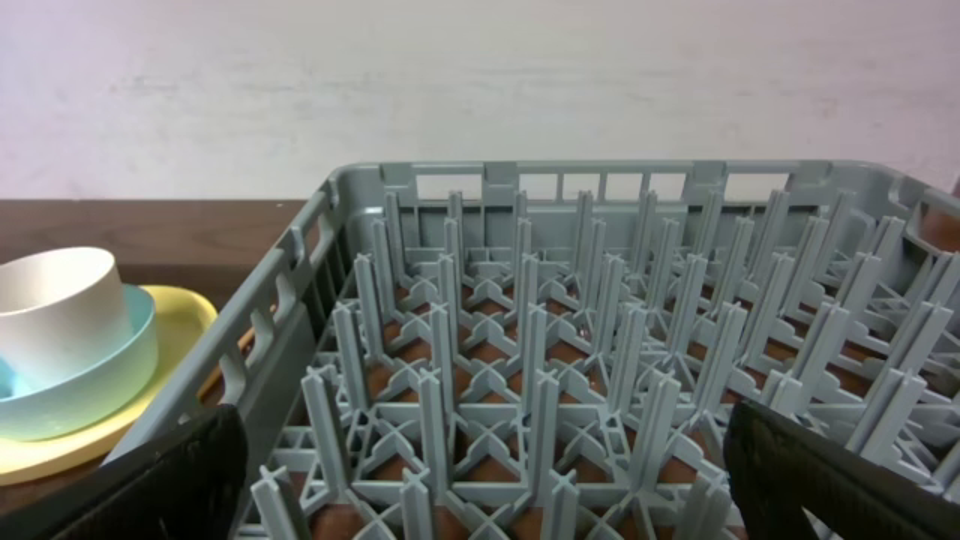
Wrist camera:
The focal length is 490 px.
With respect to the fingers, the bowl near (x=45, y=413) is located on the left.
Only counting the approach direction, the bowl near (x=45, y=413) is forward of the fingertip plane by six inches.
